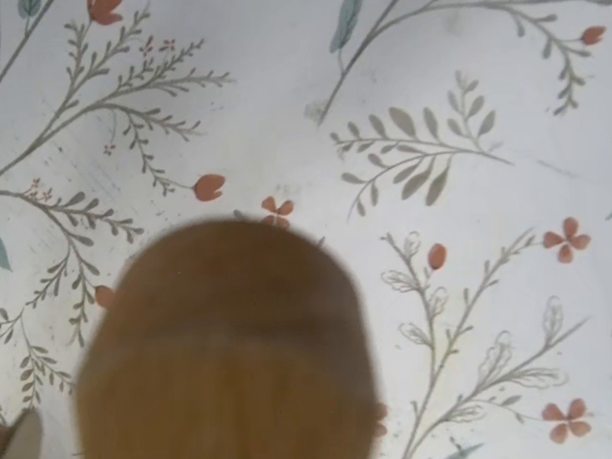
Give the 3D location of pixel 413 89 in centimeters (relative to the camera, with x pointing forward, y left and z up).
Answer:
(19.7, -3.3, 4.1)

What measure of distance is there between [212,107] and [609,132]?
12.6cm

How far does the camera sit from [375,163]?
0.650 feet

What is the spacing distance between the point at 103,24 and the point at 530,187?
0.16 metres

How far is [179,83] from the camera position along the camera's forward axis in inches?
8.06

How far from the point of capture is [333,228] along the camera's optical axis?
0.20m

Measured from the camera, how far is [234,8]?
20.3 centimetres

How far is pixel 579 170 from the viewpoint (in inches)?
7.57

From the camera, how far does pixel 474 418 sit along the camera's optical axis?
0.19 metres

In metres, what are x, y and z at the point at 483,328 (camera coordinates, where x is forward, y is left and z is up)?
(0.194, -0.057, -0.031)

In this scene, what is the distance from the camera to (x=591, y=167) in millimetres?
192

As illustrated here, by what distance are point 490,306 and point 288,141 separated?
85 mm

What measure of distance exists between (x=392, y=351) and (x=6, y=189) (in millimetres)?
158

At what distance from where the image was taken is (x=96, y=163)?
8.18 inches

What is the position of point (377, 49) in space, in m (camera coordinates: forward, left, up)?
(0.199, -0.022, 0.054)

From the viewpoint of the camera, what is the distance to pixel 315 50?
201 millimetres

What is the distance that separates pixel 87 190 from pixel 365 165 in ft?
0.34

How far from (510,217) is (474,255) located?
0.01m
